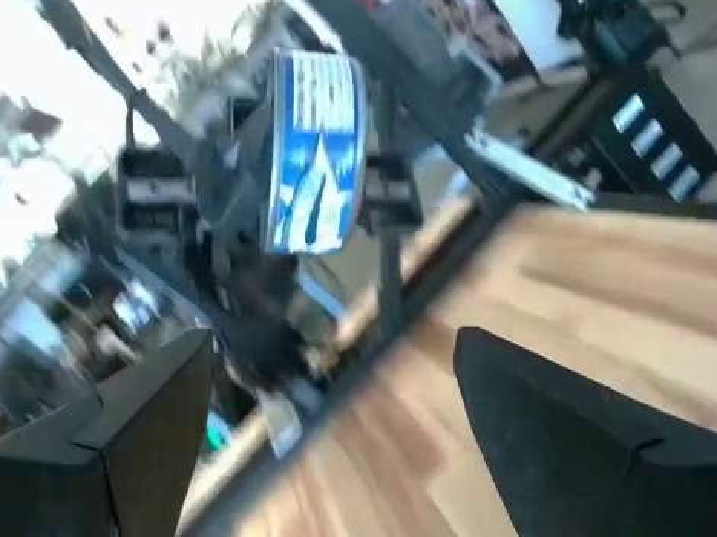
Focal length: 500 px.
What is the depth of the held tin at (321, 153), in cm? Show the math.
Actual size ≈ 3.7 cm
Endpoints: (273, 151), (364, 156)
Size in the image = √((364 − 273)² + (156 − 151)²) = 91 px
Distance = focal length × actual size / size in the image = 500 × 3.7 / 91 = 20.3 cm
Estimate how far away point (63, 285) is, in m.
3.92
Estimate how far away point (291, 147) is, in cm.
19.3
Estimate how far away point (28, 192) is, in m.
3.64
